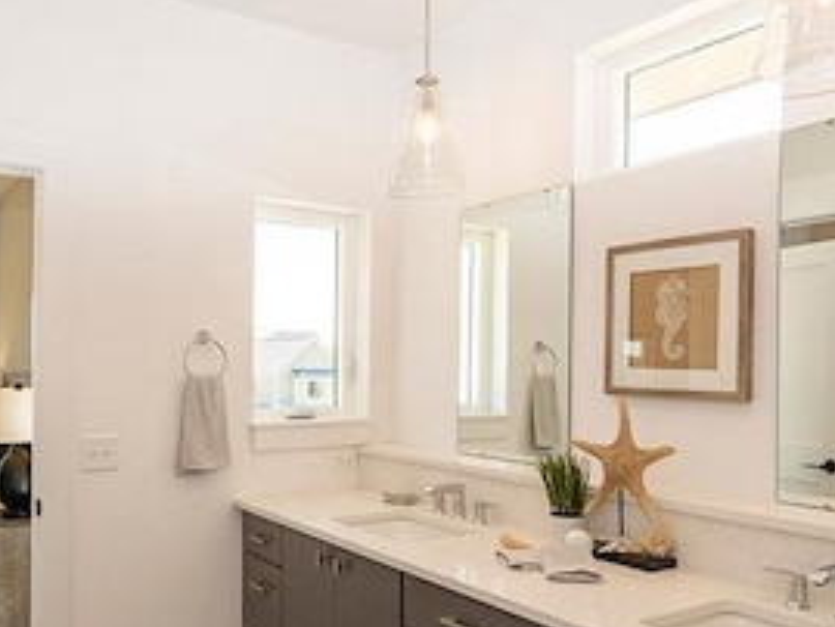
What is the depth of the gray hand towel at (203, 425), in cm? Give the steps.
Opposite edges: (204, 376), (201, 475)
Real size ≈ 35.9 cm
Size in pixels = √((204 − 201)² + (475 − 376)²) = 99 px
Focal length ≈ 800 px
Depth = focal length × real size ÷ size in pixels = 800 × 35.9 ÷ 99 = 290.1 cm
